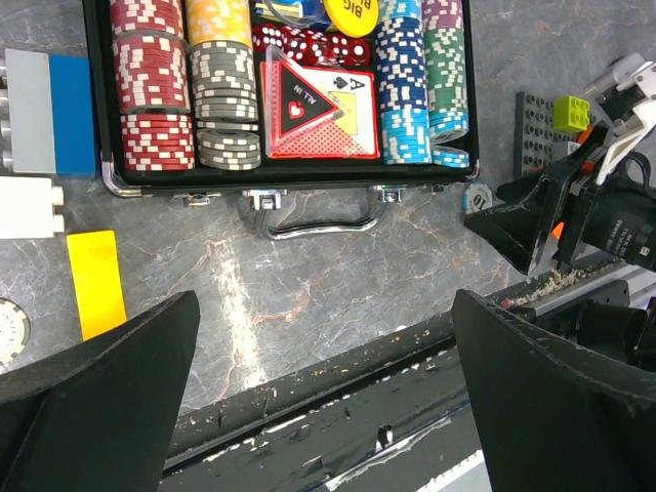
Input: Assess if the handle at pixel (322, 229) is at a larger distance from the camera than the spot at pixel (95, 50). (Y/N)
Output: Y
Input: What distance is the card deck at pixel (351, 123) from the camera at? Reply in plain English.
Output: Roughly 33.1cm.
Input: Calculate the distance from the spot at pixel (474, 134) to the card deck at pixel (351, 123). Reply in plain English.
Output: Roughly 12.3cm in a straight line.
